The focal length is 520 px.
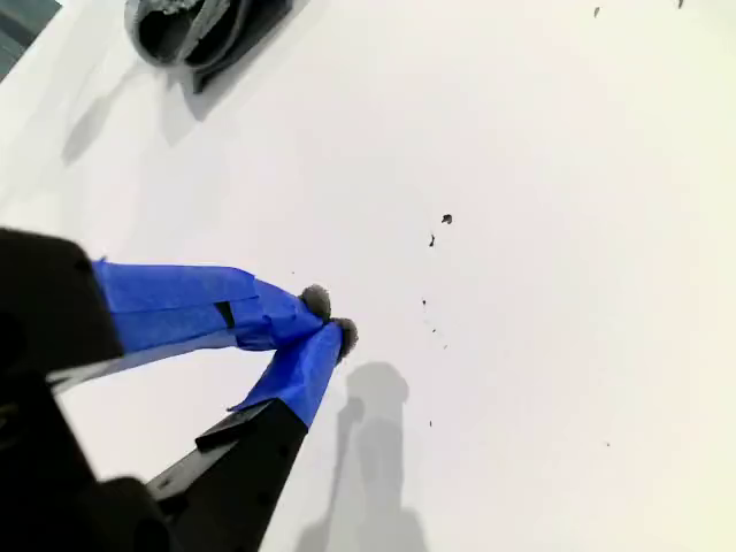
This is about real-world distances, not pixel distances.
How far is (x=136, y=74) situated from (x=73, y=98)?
0.124 meters

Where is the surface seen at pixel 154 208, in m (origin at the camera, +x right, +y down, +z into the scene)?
(-0.121, -0.037, 0.290)

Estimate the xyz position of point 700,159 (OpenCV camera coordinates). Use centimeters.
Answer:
(7.6, -2.7, 12.1)

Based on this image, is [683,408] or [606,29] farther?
[606,29]

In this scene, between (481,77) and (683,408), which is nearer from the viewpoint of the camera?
(683,408)

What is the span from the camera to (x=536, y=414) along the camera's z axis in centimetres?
12.5

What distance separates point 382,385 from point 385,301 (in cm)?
2.6

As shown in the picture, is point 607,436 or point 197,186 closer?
point 607,436

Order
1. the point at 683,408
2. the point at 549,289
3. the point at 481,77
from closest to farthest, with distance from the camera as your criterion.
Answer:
the point at 683,408 < the point at 549,289 < the point at 481,77

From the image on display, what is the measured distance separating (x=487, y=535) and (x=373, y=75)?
166mm

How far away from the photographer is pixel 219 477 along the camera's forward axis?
0.082 metres

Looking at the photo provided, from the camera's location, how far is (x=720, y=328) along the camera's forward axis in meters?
0.108

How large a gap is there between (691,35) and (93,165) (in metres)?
0.370

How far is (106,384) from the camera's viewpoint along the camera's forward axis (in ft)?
0.817

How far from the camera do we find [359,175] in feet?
0.631

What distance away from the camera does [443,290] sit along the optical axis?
0.502ft

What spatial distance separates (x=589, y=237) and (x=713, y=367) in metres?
0.041

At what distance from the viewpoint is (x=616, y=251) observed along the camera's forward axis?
0.126 m

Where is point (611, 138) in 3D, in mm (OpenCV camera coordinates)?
(62, -36, 136)

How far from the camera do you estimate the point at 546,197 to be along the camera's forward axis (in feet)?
0.467

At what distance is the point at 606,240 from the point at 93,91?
0.442 metres

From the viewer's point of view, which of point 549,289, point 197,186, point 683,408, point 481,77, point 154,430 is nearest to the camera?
point 683,408

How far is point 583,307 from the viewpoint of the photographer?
4.98 inches
